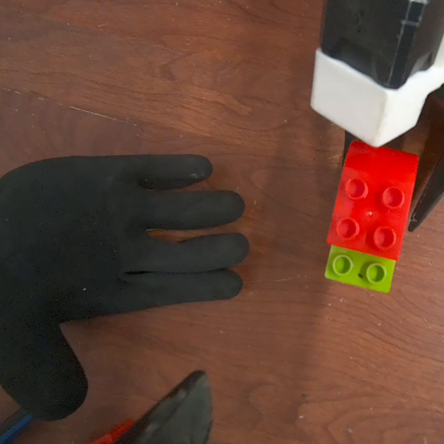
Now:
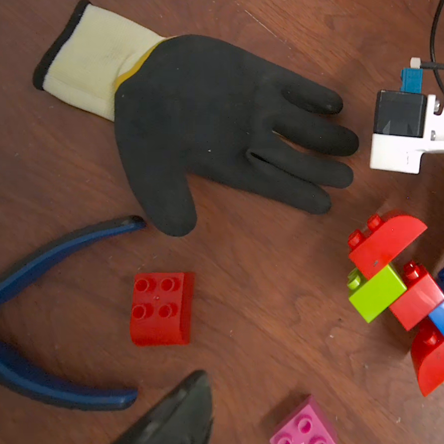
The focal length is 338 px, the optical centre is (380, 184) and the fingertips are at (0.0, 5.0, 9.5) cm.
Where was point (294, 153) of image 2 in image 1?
[172, 249]
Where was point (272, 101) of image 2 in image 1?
[127, 201]
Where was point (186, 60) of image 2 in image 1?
[14, 203]
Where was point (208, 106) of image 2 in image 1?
[61, 241]
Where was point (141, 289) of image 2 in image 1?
out of view
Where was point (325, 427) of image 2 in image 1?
out of view
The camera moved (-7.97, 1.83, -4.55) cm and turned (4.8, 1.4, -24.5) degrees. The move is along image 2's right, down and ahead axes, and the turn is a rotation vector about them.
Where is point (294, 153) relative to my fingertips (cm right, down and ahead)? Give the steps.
In image 1: (172, 249)
Lens distortion: small
Corrected for the turn = (172, 249) rotated by (-4.8, -1.4, 24.5) degrees = (144, 182)
Parallax in x = 144 - 294 = -150 px
Pixels from centre = 144 - 380 = -236 px
Depth = (focal length * move right - pixels from centre * move ahead) / parallax = (338 * (-7.97) - (-236) * (-4.55)) / (-150) = (-2693.86 - 1073.8) / (-150) = -3767.66 / (-150) = 25.1 cm
Right of the camera = (x - centre x) * depth / focal length = (294 - 380) * 25.1 / 338 = -6.4 cm
Down from the camera = (y - centre y) * depth / focal length = (153 - 184) * 25.1 / 338 = -2.3 cm
From the fingertips = (right, down, depth) - fingertips = (-6.4, -2.3, 25.1) - (0.0, 5.0, 9.5) = (-6.4, -7.3, 15.6) cm
Between the fingers? no
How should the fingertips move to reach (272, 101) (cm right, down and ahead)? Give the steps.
In image 1: (127, 201)
Lens distortion: small
Corrected for the turn = (127, 201) rotated by (-4.8, -1.4, 24.5) degrees = (126, 119)
Parallax in x = 126 - 272 = -146 px
Pixels from centre = 126 - 380 = -254 px
Depth = (focal length * move right - pixels from centre * move ahead) / parallax = (338 * (-7.97) - (-254) * (-4.55)) / (-146) = (-2693.86 - 1155.7) / (-146) = -3849.56 / (-146) = 26.4 cm
Right of the camera ~ -8.5 cm
Down from the camera ~ -6.1 cm
From the fingertips = (right, down, depth) - fingertips = (-8.5, -6.1, 26.4) - (0.0, 5.0, 9.5) = (-8.5, -11.1, 16.9) cm
Between the fingers? no
